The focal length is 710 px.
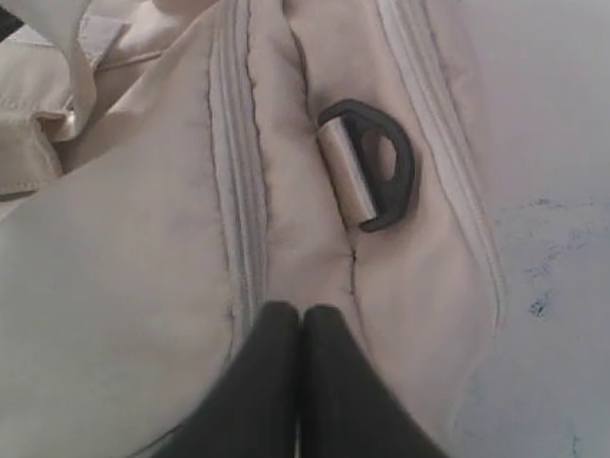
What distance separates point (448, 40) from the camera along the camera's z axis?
0.834 feet

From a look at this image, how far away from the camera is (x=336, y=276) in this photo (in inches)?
9.83

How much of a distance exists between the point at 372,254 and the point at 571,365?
150 mm

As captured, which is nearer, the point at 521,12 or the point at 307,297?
the point at 307,297

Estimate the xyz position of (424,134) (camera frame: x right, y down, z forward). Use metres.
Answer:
(0.041, -0.033, 0.243)

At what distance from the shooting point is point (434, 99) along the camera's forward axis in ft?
0.807

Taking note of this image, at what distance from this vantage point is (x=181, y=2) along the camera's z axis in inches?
12.66

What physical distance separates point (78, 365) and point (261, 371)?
168mm

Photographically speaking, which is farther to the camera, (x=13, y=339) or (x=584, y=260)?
(x=584, y=260)

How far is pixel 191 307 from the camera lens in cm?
24.5

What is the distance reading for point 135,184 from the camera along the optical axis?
0.264 metres

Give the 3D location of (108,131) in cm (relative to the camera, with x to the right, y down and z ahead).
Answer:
(-8.6, -4.3, 30.9)

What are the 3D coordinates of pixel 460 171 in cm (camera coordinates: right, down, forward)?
(5.2, -1.9, 23.7)

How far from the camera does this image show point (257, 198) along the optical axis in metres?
0.254

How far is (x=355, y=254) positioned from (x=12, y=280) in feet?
0.401

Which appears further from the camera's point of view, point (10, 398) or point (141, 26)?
point (141, 26)

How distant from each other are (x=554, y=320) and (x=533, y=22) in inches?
6.38

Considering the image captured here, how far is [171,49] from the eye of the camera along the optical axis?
296mm

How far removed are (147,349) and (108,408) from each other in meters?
0.022

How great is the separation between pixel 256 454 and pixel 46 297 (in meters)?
0.196

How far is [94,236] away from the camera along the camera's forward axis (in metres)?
0.258
